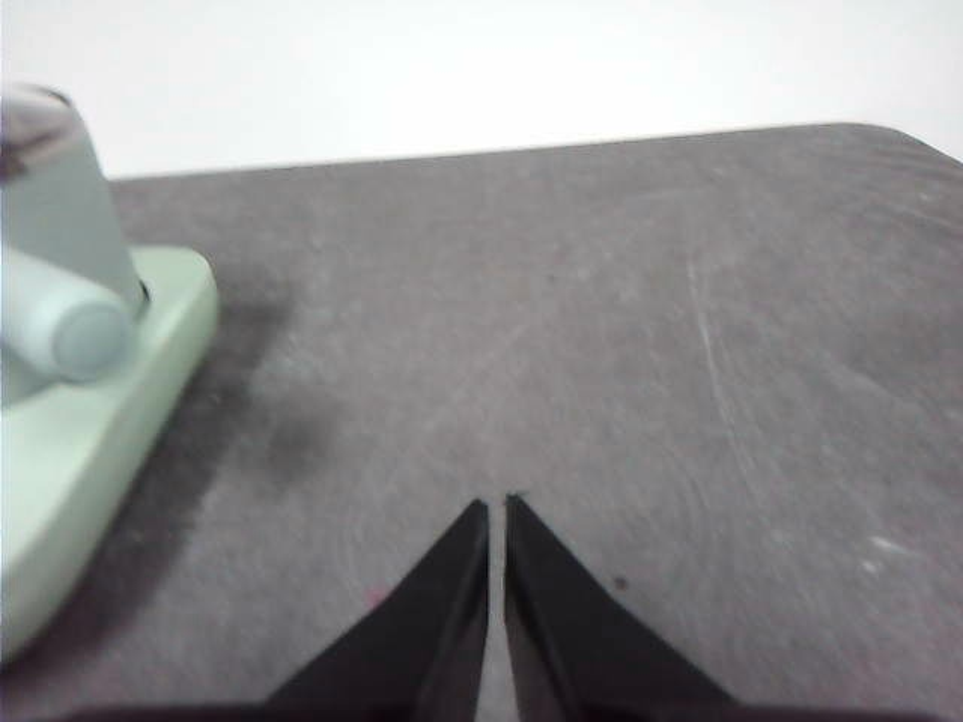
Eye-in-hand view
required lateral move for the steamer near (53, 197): Left.
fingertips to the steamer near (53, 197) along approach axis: 6 inches.
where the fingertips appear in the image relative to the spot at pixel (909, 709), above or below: Above.
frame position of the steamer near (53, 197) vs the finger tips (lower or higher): Higher.
